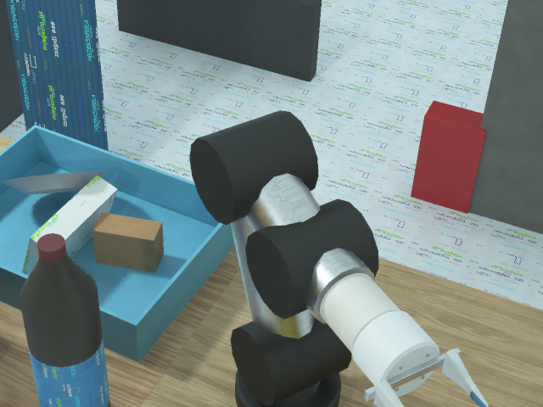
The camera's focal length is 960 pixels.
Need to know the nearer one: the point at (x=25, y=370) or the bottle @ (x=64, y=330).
The bottle @ (x=64, y=330)

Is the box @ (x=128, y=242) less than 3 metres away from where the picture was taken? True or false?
True

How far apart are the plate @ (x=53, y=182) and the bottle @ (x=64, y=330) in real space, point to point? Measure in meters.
Around 0.42 metres

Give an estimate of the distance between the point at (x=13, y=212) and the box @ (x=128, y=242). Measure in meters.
Around 0.25 metres

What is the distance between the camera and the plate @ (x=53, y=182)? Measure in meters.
Around 1.44 metres

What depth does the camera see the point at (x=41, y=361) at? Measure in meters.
Around 1.11 metres

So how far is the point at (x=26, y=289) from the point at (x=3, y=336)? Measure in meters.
Around 0.31 metres

